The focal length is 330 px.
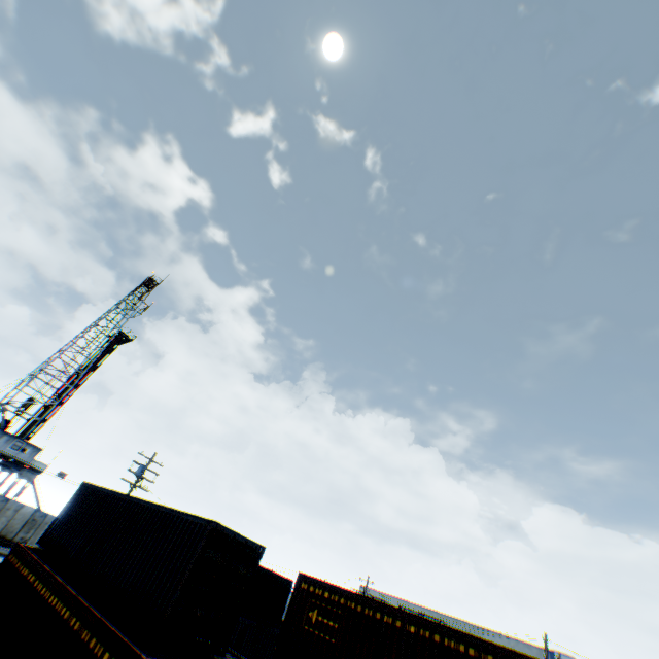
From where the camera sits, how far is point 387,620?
13.0 m

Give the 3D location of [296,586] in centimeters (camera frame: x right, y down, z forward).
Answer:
(-160, 1232, 1580)

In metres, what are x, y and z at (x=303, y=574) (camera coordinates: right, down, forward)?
(-1.28, 11.91, 16.05)

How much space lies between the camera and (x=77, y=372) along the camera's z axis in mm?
46312

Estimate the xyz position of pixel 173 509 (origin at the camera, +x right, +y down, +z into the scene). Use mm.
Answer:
(-5833, 6718, 12320)

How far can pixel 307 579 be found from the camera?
15797 mm

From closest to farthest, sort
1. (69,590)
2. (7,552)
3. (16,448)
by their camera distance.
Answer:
(69,590) < (7,552) < (16,448)

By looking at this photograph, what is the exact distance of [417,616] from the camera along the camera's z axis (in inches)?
495

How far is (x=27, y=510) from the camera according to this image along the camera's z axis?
31.9m

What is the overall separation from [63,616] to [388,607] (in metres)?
11.2

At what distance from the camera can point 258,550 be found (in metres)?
11.9

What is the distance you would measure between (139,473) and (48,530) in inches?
331

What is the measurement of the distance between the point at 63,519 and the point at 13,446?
2687 centimetres

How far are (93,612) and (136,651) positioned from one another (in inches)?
106

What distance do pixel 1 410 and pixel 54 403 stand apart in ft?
15.2

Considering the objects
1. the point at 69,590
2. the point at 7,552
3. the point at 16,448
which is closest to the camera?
the point at 69,590

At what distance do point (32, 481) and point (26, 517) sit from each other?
222 inches

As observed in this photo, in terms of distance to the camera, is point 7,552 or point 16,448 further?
point 16,448

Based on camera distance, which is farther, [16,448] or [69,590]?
[16,448]

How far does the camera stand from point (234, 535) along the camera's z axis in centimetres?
1116

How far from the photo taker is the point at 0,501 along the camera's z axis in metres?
30.6

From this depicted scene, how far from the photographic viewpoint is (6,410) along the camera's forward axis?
37094mm
